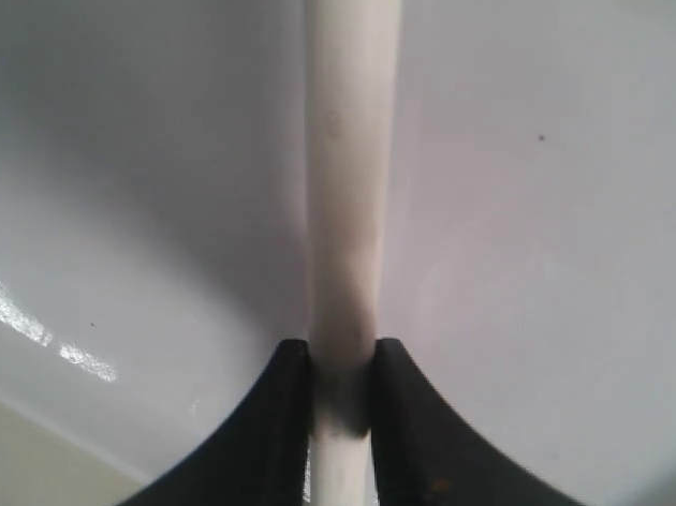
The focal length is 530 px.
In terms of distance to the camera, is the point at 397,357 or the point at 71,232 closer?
the point at 397,357

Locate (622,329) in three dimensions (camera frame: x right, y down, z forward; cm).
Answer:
(6.0, 1.6, 11.3)

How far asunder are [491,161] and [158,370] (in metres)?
0.112

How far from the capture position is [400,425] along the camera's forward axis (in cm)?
8.3

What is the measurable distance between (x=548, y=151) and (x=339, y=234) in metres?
0.043

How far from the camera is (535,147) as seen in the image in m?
0.100

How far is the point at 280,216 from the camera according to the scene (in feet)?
0.398

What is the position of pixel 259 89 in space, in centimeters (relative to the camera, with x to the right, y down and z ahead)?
(-1.6, -3.4, 10.8)

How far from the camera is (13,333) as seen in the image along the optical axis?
0.166 meters

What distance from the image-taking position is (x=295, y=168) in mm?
114

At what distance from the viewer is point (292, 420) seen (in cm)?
8.6

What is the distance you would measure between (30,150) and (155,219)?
3.5 cm

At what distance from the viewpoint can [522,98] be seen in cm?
9.6

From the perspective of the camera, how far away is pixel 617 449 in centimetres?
12.8

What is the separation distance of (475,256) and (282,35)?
60mm

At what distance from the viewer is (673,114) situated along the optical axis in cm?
9.2

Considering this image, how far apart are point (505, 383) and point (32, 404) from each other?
0.506 ft

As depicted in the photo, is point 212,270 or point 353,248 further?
point 212,270

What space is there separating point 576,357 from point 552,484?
0.134ft

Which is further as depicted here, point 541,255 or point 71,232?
point 71,232

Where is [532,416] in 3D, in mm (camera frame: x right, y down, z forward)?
(47, 39, 130)
